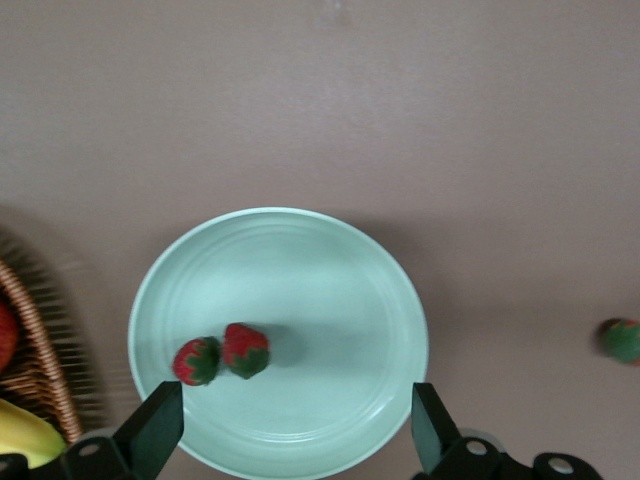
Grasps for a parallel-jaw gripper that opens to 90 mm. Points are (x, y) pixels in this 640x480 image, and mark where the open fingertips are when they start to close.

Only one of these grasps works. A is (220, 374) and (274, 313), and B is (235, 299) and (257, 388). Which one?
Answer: B

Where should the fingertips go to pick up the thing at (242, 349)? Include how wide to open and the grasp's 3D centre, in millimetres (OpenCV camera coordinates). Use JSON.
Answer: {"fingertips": [[238, 303], [255, 384]], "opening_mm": 60, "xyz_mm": [-52, 69, 267]}

